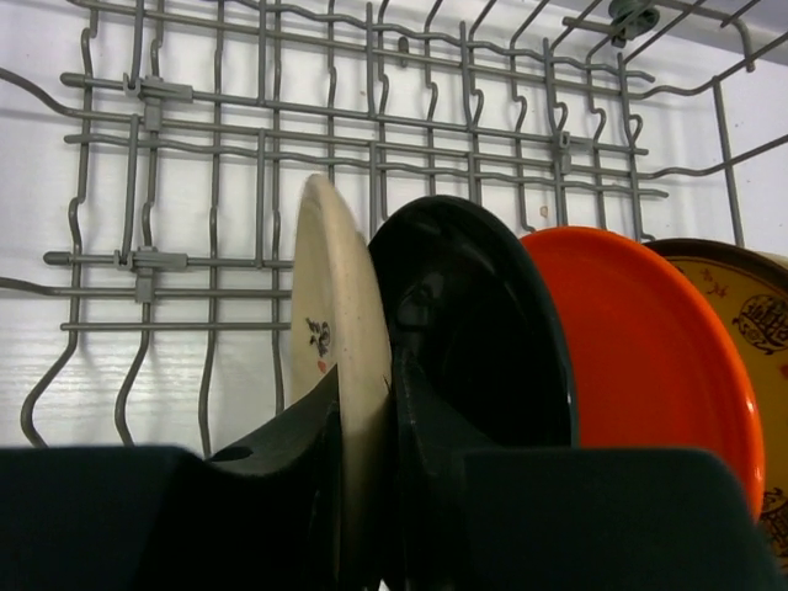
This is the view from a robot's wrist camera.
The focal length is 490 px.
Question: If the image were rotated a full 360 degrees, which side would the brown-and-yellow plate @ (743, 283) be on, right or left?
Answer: right

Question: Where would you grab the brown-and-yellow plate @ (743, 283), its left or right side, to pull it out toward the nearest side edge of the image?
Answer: right

